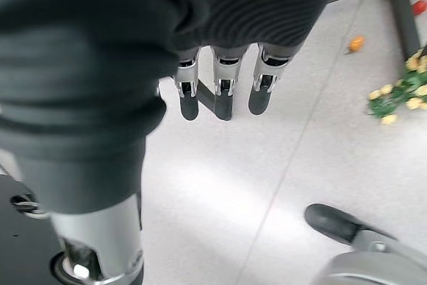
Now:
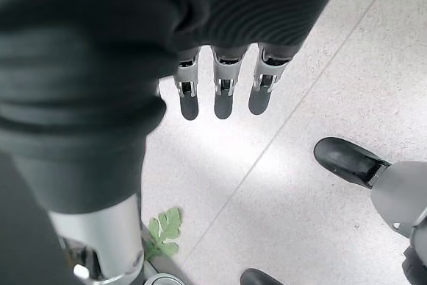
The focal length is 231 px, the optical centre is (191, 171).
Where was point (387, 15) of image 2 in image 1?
[332, 107]
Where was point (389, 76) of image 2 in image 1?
[347, 151]
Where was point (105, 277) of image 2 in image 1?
on the gripper
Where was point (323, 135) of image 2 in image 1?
[308, 204]
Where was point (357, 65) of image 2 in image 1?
[319, 146]
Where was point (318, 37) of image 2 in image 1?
[283, 128]
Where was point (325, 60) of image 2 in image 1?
[293, 143]
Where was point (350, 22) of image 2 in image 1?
[304, 114]
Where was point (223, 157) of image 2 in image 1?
[226, 232]
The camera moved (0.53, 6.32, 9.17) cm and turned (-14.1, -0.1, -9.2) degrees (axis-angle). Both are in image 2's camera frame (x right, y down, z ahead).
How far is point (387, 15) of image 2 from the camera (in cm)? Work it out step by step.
Same point in image 1: (332, 107)
Lens distortion: small
With the camera's turn undone = (332, 107) rotated by (14.1, 0.1, 9.2) degrees = (360, 67)
Parallax in y = 67 - 15 = 52 px
Pixels from centre = 67 - 171 = -104 px
Depth = (focal length × move down - pixels from centre × move ahead) / parallax = (231 × 6.32 - (-104) × 9.17) / 52 = (1459.92 - (-953.68)) / 52 = 2413.6 / 52 = 46.4 cm
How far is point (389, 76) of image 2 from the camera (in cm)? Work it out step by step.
Same point in image 1: (347, 151)
Lens distortion: small
With the camera's turn undone = (347, 151) rotated by (14.1, 0.1, 9.2) degrees = (360, 119)
Parallax in y = 119 - 76 = 43 px
Pixels from centre = 119 - 171 = -52 px
Depth = (focal length × move down - pixels from centre × move ahead) / parallax = (231 × 6.32 - (-52) × 9.17) / 43 = (1459.92 - (-476.84)) / 43 = 1936.76 / 43 = 45.0 cm
